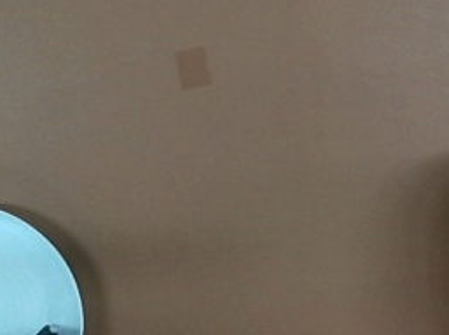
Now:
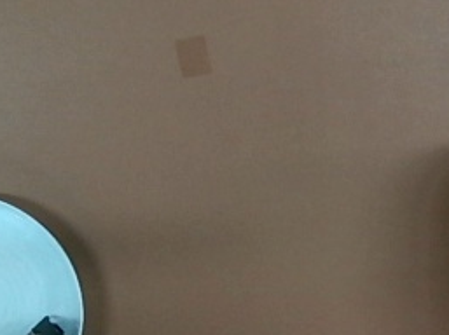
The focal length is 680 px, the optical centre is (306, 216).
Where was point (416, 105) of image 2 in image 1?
[413, 116]
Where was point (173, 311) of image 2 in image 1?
[173, 320]
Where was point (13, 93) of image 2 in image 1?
[14, 104]
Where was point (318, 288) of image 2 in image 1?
[317, 297]
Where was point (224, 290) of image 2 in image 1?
[223, 299]
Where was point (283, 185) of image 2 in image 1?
[282, 195]
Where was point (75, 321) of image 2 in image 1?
[76, 331]
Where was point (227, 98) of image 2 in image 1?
[227, 109]
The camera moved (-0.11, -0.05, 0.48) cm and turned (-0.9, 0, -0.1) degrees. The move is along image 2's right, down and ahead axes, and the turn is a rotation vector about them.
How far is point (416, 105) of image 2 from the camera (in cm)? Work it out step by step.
Same point in image 1: (413, 116)
Lens distortion: small
Corrected for the turn = (413, 116) rotated by (0.9, 0, 0.1) degrees = (413, 105)
Disparity in x = 413 − 416 = -3 px, too small to triangulate
Depth ≈ 52.7 cm
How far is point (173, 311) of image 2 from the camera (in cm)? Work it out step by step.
Same point in image 1: (173, 320)
Lens distortion: small
Corrected for the turn = (173, 320) rotated by (0.9, 0, 0.1) degrees = (173, 309)
Disparity in y = 309 − 311 = -2 px, too small to triangulate
Depth ≈ 55.5 cm
